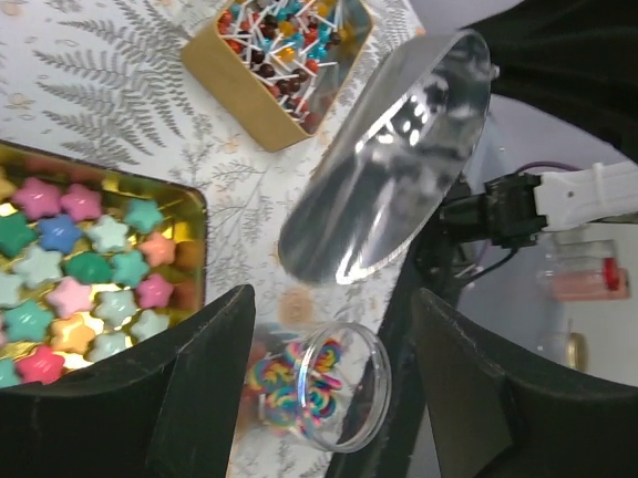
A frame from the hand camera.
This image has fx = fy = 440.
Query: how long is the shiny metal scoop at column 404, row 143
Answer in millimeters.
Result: 106
